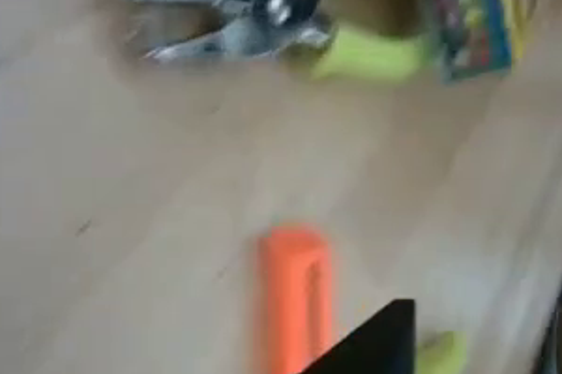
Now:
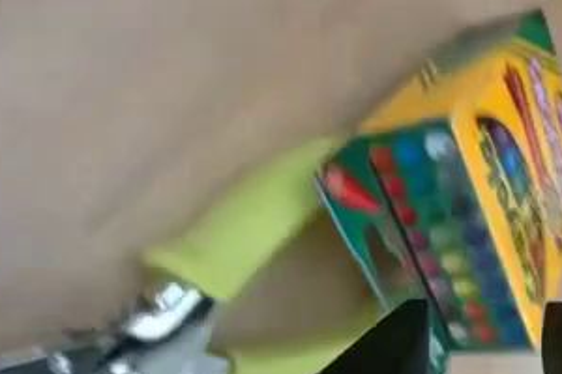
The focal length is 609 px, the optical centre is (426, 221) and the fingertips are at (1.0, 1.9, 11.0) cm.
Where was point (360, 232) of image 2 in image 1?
out of view
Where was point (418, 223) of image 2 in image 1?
out of view
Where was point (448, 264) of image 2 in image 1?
out of view
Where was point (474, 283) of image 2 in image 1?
[482, 8]
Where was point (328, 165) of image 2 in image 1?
out of view
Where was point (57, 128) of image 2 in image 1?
out of view
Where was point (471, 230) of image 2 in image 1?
out of view
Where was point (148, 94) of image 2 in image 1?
out of view
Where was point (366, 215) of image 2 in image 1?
out of view
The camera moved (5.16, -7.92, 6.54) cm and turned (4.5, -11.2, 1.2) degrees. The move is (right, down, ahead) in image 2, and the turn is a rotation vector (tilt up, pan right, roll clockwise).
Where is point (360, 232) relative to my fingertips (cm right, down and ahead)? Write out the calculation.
Same point in image 1: out of view, so can't triangulate
Depth by eye ≈ 15.5 cm
Right of the camera = (x − centre x) × depth / focal length = (360 − 426) × 15.5 / 609 = -1.7 cm
Down from the camera = (y − centre y) × depth / focal length = (232 − 221) × 15.5 / 609 = 0.3 cm
From the fingertips = (right, down, depth) − fingertips = (-1.7, 0.3, 15.5) − (1.0, 1.9, 11.0) = (-2.7, -1.6, 4.5) cm
Is that point where the fingertips would close? no
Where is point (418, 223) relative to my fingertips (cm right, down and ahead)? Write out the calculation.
Same point in image 1: out of view, so can't triangulate
Depth by eye ≈ 15.7 cm
Right of the camera = (x − centre x) × depth / focal length = (418 − 426) × 15.7 / 609 = -0.2 cm
Down from the camera = (y − centre y) × depth / focal length = (223 − 221) × 15.7 / 609 = 0.1 cm
From the fingertips = (right, down, depth) − fingertips = (-0.2, 0.1, 15.7) − (1.0, 1.9, 11.0) = (-1.2, -1.8, 4.7) cm
Is that point where the fingertips would close? no
